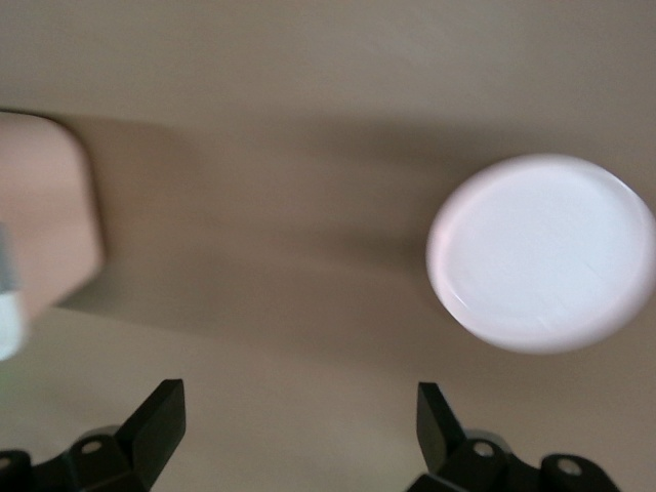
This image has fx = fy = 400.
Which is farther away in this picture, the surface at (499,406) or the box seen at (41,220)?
surface at (499,406)
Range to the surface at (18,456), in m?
0.105
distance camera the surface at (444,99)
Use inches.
13.6
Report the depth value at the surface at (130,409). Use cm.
58.2
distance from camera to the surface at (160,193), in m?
0.436
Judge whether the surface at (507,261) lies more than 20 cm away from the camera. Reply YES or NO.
YES
